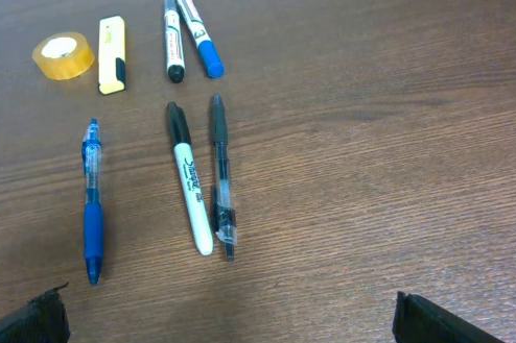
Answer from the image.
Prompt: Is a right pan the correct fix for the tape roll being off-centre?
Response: no

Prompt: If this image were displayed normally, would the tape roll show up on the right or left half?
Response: left

